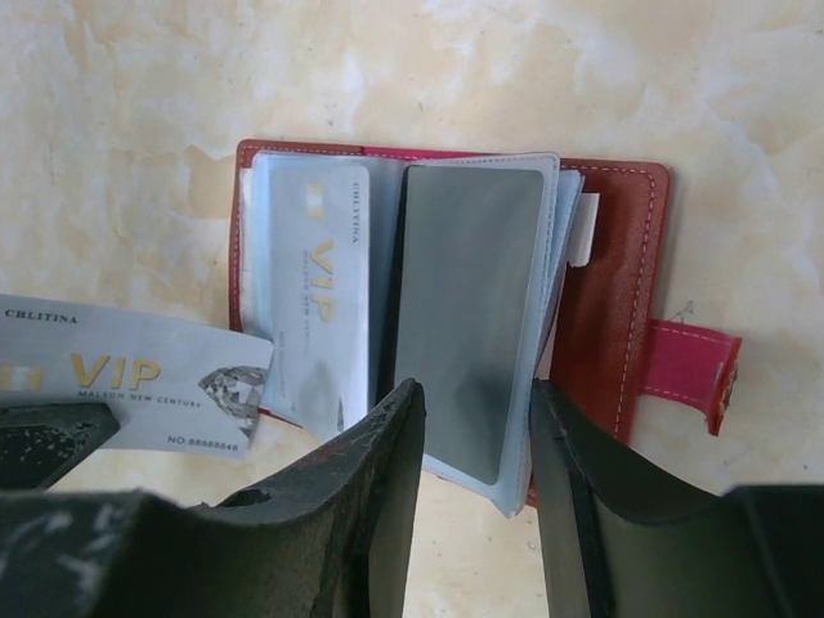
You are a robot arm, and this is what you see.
Q: Left or right: which way must the jaws travel to line up with the silver VIP card near [173, 370]?
A: Left.
Q: If the hand keeps moving straight where it points, how far until the fingertips are level with the silver VIP card near [173, 370]?
A: About 3 centimetres.
